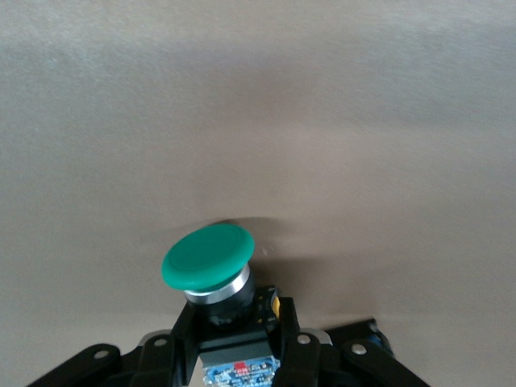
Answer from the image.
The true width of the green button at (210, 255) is 4 cm.
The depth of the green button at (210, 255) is 13 cm.
